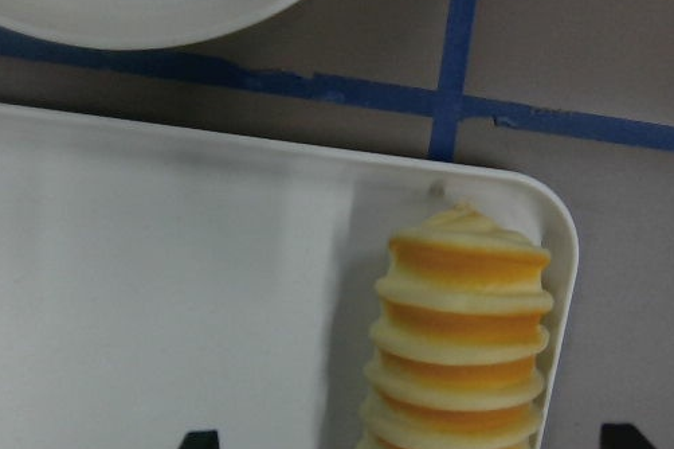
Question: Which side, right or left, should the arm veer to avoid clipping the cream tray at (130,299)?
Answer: Right.

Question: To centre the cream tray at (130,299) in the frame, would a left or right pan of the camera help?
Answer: Left.

